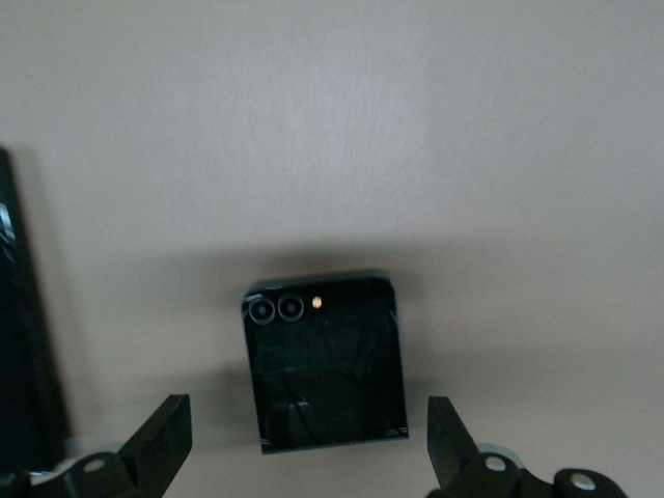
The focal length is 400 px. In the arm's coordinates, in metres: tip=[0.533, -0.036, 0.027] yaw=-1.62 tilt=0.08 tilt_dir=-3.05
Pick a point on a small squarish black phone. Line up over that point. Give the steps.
Small squarish black phone: pixel (322, 363)
Where the gripper would land: (312, 383)
Error right in the image: about 0.006 m
Error up in the image: about 0.009 m
Image right, in the arm's axes = (cos(yaw), sin(yaw)) = (cos(-1.62), sin(-1.62)) = (-0.049, -0.999)
Image up, in the arm's axes = (-sin(yaw), cos(yaw)) = (0.999, -0.049)
Move = error right * image right + error up * image up = 0.006 * (-0.049, -0.999) + 0.009 * (0.999, -0.049) = (0.009, -0.006) m
Goal = tip + move = (0.533, -0.036) + (0.009, -0.006) = (0.542, -0.042) m
Length of the move = sqrt(0.009^2 + (-0.006)^2) = 0.011 m
Lined up before moving (within 0.02 m)? 0.011 < 0.02, so yes
